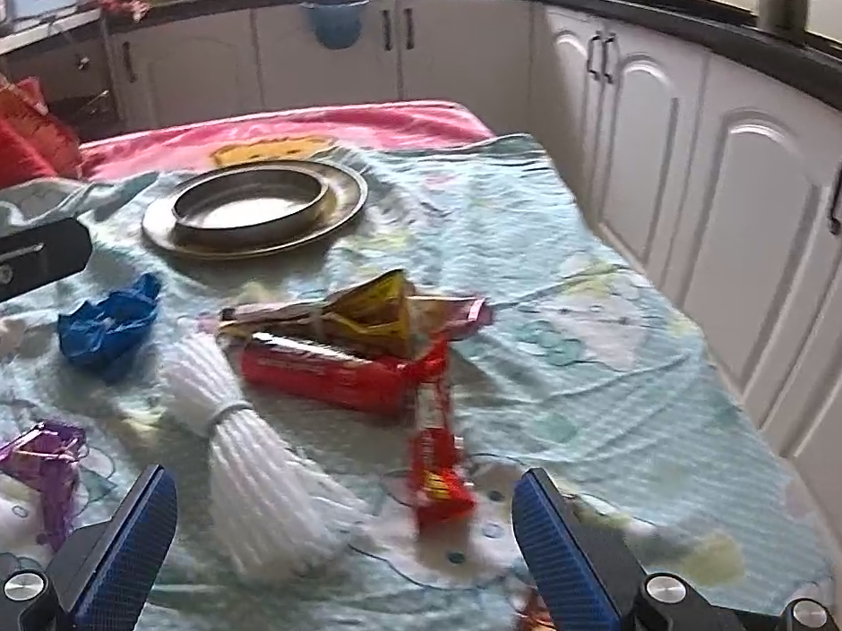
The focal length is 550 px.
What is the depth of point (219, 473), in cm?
22.2
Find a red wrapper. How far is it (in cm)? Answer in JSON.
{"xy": [306, 369], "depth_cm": 28.7}
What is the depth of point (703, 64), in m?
0.74
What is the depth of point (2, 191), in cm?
47.5
